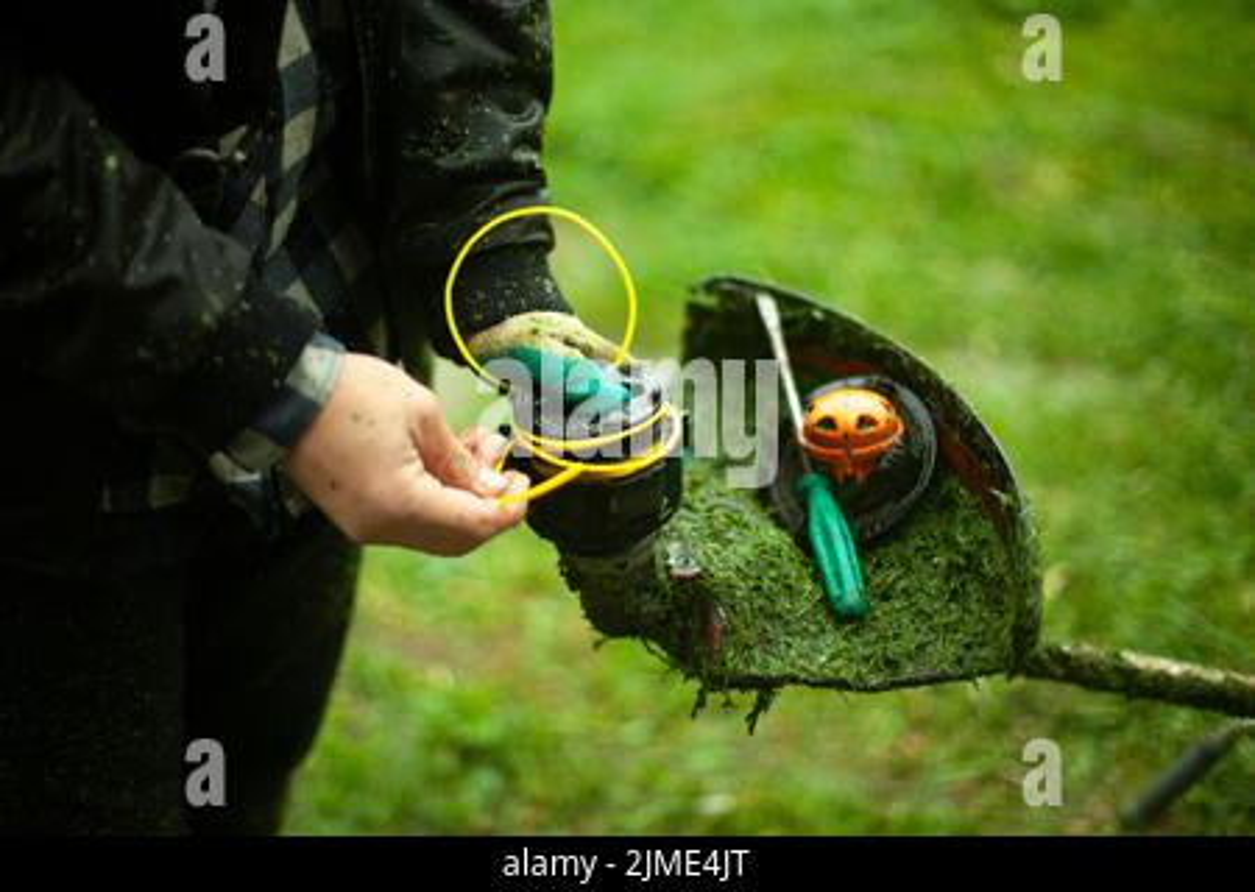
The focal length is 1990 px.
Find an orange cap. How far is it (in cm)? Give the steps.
Pixel: (852, 430)
Opposite edges: (801, 444), (899, 416)
Apparent size = sqrt((899 - 801)**2 + (444 - 416)**2) = 102 px
Physical size ~ 5.9 cm
Depth = focal length * physical size / apparent size = 1990 * 5.9 / 102 = 115.1 cm
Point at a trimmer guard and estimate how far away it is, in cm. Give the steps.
Pixel: (771, 578)
Opposite edges: (564, 561), (1033, 561)
Apparent size = 1033 - 564 = 469 px
Physical size ~ 26.8 cm
Depth = focal length * physical size / apparent size = 1990 * 26.8 / 469 = 113.7 cm
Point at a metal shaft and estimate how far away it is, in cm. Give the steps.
Pixel: (782, 358)
Opposite edges: (762, 294), (807, 458)
Apparent size = sqrt((807 - 762)**2 + (458 - 294)**2) = 170 px
Physical size ~ 10.6 cm
Depth = focal length * physical size / apparent size = 1990 * 10.6 / 170 = 124.1 cm
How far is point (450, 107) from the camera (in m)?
1.090
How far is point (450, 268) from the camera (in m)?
1.109
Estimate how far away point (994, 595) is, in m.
1.120
